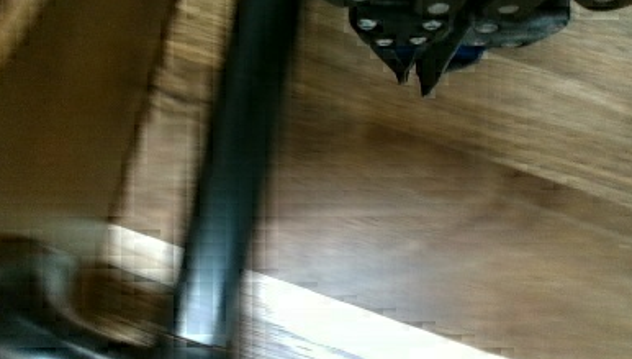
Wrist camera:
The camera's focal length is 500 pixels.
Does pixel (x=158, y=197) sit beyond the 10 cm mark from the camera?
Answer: yep
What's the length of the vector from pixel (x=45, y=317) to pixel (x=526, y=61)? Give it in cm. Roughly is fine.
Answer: around 20 cm
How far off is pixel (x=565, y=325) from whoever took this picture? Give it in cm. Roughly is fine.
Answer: around 20 cm
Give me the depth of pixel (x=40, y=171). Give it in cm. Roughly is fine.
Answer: around 14 cm
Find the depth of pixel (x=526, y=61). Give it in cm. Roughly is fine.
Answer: around 21 cm
